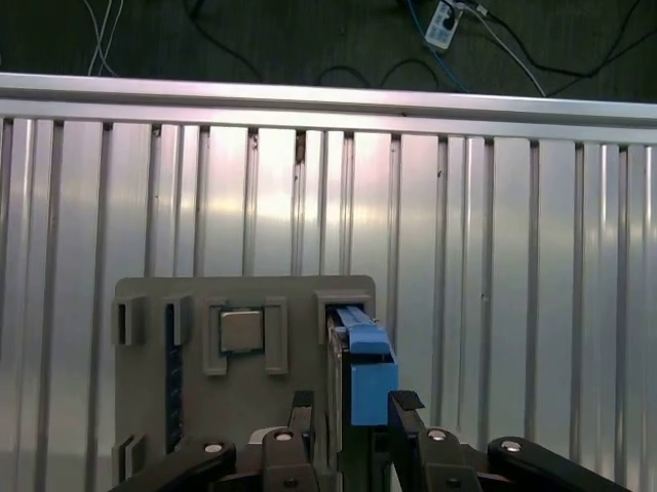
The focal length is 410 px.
Query: If the chip at [238, 330] were nudged slightly to the right from the camera's view, would the chip at [238, 330] and the disk end up closer together or further apart?
A: closer together
B: further apart
Result: A
Query: Suppose a coordinate system puts the disk at a lower x than the chip at [238, 330]. Toward which image side, right or left, does x increase?
A: left
B: right
Result: A
Query: Assuming they are the same real size, which would fill less of this camera's frame, the chip at [238, 330] or the disk?
A: the chip
B: the disk
Result: A
Query: Rebuilding this photo as paper cutout layers, should the disk be placed behind the chip at [238, 330]?
A: no
B: yes
Result: A
